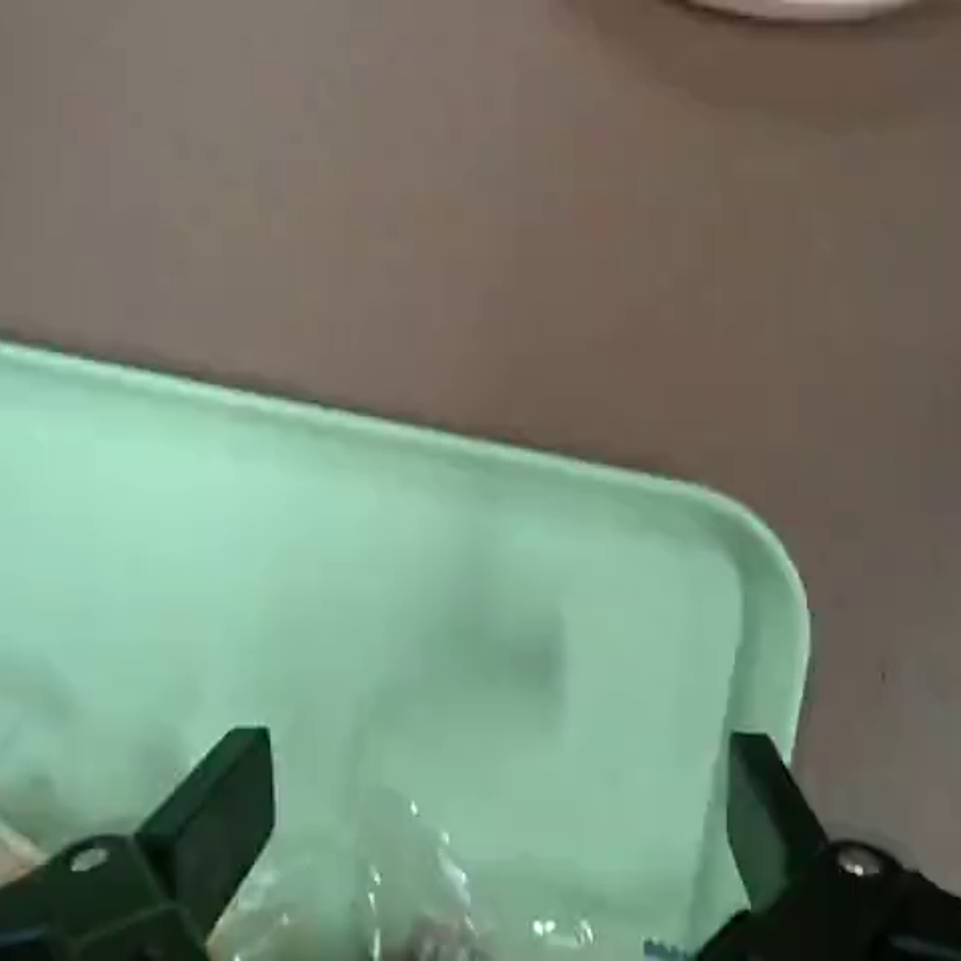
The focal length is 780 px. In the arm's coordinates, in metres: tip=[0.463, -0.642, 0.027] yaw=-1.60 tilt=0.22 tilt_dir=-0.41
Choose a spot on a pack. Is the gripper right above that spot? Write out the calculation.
Pack: at (429, 925)
Spot straight below the gripper: (503, 716)
Error right in the image: about -0.017 m
Error up in the image: about -0.048 m
Image right, in the arm's axes = (cos(yaw), sin(yaw)) = (cos(-1.60), sin(-1.60)) = (-0.029, -1.000)
Image up, in the arm's axes = (-sin(yaw), cos(yaw)) = (1.000, -0.029)
Move = error right * image right + error up * image up = -0.017 * (-0.029, -1.000) + (-0.048) * (1.000, -0.029) = (-0.048, 0.018) m
Target = tip + move = (0.463, -0.642) + (-0.048, 0.018) = (0.415, -0.624) m
Length of the move = sqrt((-0.048)^2 + 0.018^2) = 0.051 m
Lined up (within 0.02 m)? 0.051 >= 0.02, so no
